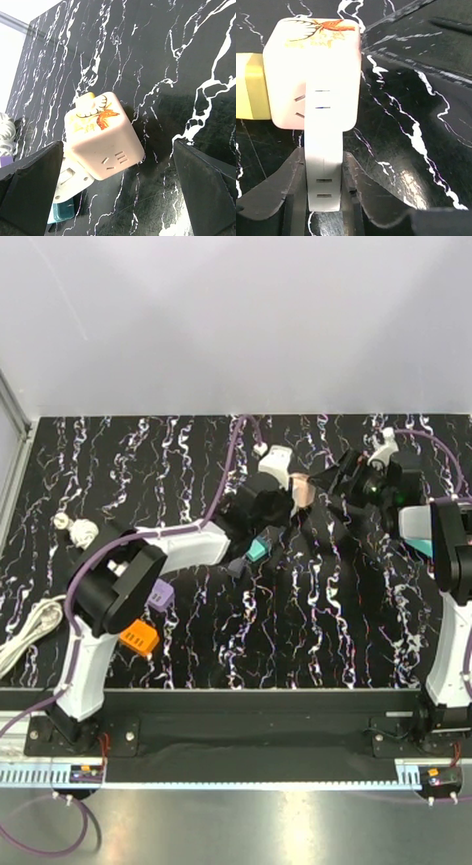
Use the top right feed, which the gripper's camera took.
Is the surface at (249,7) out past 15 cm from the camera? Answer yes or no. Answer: yes
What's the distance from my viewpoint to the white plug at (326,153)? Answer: 12.5 cm
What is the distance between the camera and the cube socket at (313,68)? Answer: 15.9 cm
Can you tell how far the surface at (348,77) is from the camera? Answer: 16.2 cm
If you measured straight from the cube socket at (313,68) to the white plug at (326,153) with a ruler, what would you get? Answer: 5.6 cm
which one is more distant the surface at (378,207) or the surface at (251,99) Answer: the surface at (251,99)
